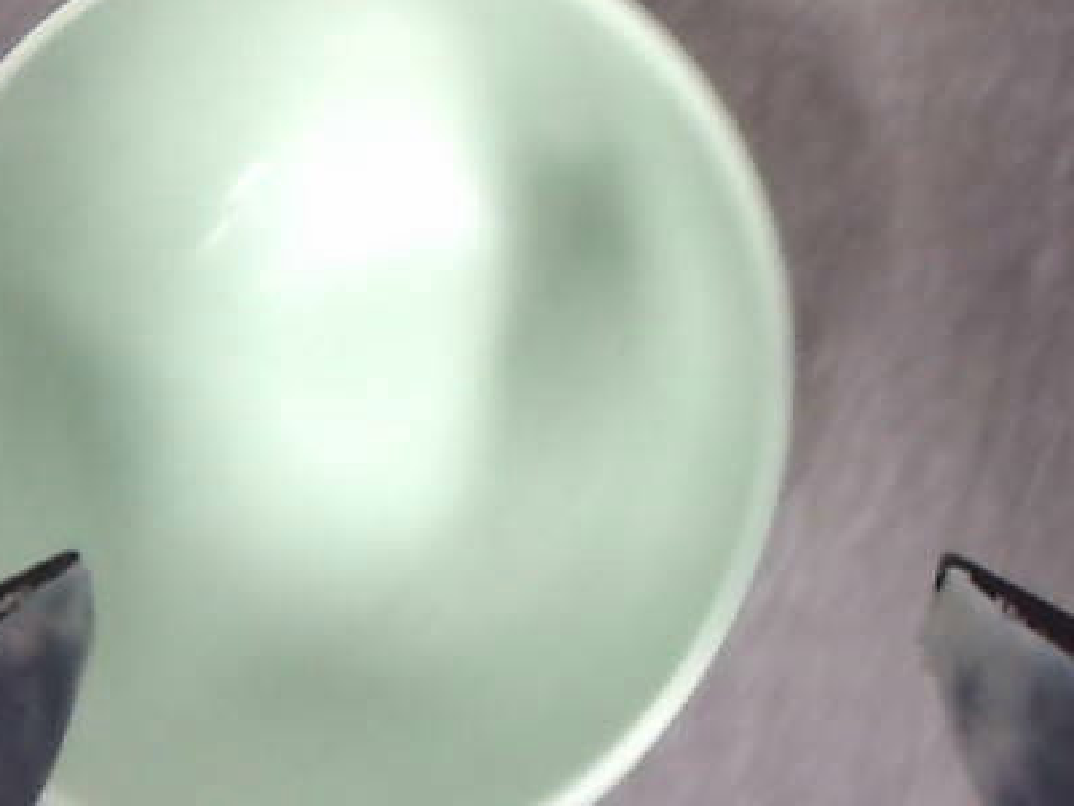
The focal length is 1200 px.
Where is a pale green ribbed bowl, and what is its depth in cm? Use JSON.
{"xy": [330, 290], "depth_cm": 22.8}
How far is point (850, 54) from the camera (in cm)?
21.7
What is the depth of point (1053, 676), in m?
0.106
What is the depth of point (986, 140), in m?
0.210
